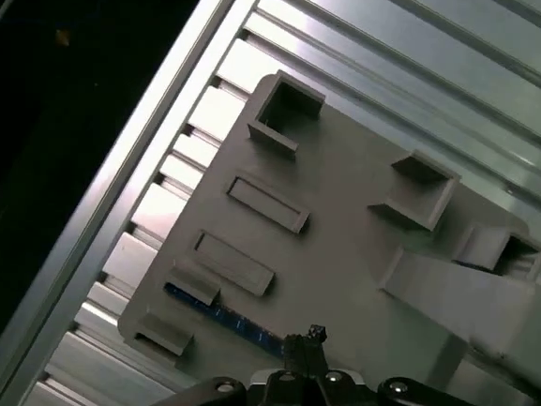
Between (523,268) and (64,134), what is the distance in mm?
1130

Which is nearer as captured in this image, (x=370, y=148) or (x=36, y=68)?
(x=370, y=148)

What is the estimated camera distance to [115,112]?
1.050 metres

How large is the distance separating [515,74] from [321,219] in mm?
177

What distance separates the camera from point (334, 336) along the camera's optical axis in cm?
25.1

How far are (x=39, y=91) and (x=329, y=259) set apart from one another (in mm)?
1116

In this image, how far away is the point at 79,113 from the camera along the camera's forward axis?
3.450ft

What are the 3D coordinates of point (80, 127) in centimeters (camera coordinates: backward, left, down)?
(-105.0, 53.4, -21.1)

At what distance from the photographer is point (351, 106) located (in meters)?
0.261

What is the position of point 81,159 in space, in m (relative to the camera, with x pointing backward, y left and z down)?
(-1.041, 0.527, -0.120)

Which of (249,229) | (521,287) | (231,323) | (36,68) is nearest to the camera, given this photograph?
(521,287)

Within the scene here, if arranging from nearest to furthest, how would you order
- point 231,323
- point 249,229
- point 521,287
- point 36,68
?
1. point 521,287
2. point 231,323
3. point 249,229
4. point 36,68

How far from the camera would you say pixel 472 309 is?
0.136 meters

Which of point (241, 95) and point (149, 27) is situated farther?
point (149, 27)

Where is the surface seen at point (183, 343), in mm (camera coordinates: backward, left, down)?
(-236, 55, 89)

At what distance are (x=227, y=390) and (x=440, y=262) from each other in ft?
0.429

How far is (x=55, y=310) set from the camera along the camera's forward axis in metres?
0.259

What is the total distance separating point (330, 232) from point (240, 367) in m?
0.110

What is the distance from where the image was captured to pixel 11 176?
1.040 metres

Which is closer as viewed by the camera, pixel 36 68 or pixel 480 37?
pixel 480 37

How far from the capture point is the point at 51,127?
1050 millimetres

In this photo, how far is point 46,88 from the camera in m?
1.054

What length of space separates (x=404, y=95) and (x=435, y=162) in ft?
0.233
